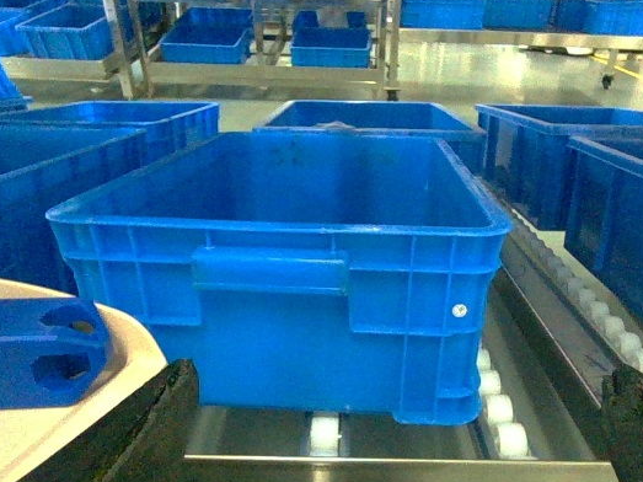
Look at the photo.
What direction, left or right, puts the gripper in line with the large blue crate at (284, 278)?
left
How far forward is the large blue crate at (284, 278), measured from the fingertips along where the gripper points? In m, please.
0.196 m
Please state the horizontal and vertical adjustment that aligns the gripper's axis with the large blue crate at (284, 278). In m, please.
0.057 m left / 0.094 m down
